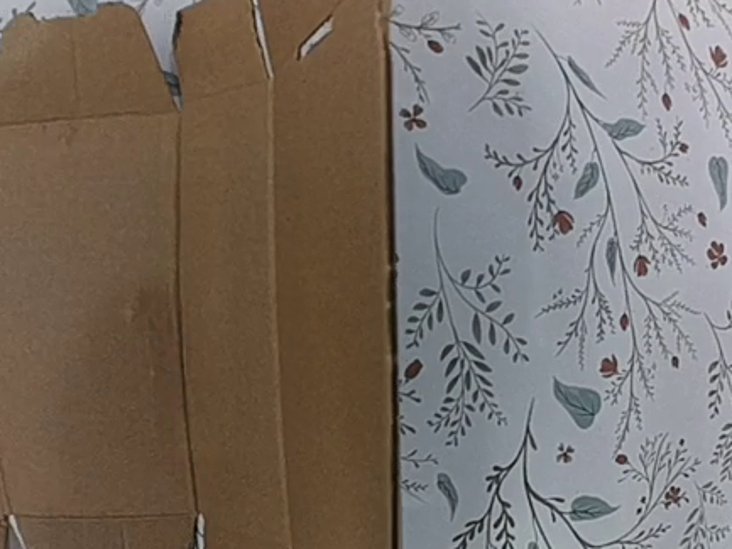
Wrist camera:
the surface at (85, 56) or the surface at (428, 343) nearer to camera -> the surface at (85, 56)
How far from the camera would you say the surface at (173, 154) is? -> 0.220 meters
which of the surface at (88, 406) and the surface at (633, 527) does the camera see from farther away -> the surface at (633, 527)
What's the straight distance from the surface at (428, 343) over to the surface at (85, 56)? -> 0.193 meters
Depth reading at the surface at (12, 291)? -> 0.207 meters
